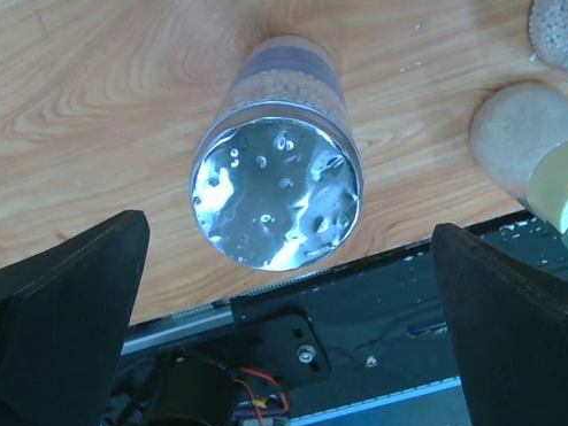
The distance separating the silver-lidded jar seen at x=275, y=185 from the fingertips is 1.5 cm.
